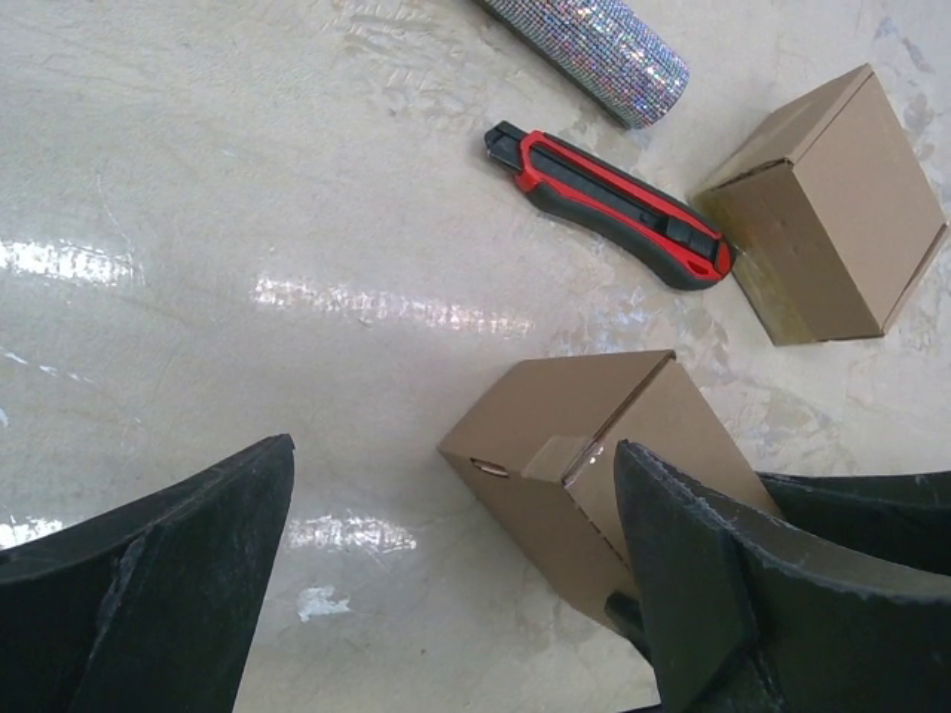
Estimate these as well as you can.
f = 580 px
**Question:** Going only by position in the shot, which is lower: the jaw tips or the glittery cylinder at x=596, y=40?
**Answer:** The jaw tips.

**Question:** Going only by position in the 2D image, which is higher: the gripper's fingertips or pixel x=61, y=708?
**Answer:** The gripper's fingertips.

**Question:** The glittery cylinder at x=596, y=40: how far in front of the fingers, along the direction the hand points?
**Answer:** 20.9 centimetres.

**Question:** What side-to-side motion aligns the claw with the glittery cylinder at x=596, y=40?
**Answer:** 6.2 centimetres to the right.

